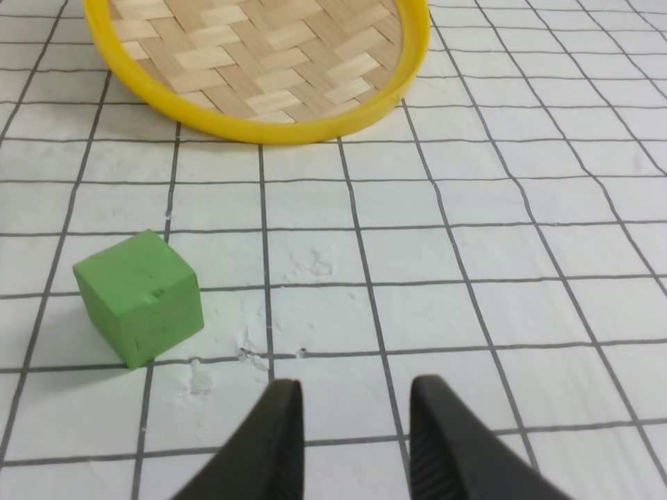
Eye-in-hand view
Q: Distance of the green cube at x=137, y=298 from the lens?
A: Approx. 22.7 cm
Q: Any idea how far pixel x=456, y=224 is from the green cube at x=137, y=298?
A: Approx. 16.7 cm
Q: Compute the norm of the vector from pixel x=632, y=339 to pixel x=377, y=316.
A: Approx. 11.0 cm
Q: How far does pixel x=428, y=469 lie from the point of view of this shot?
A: Approx. 10.0 cm
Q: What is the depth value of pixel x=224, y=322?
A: Approx. 26.6 cm
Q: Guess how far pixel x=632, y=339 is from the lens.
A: Approx. 27.2 cm
